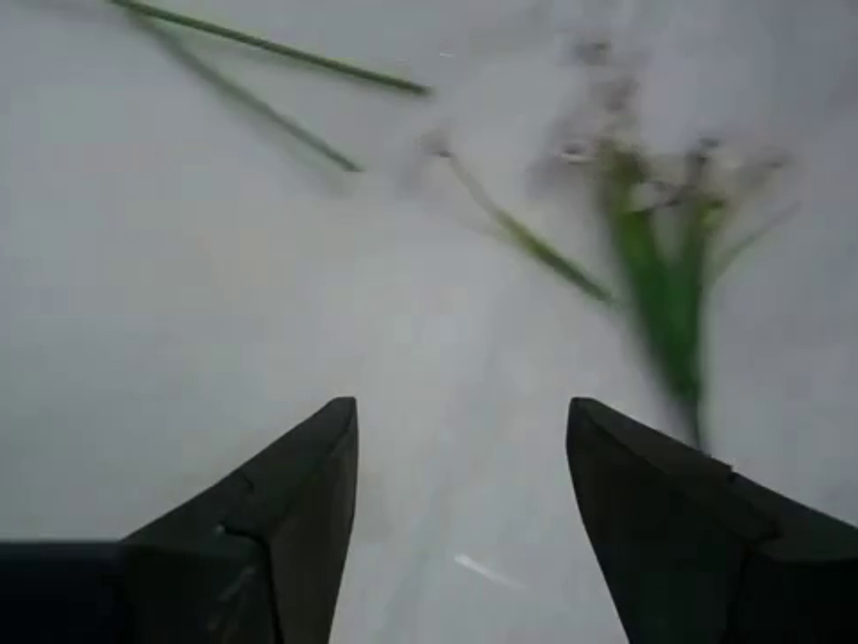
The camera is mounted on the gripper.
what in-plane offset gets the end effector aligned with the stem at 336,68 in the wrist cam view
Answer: 5.5 cm left and 8.1 cm up should do it.
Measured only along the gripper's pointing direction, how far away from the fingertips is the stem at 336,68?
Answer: 25.6 cm from the fingertips.
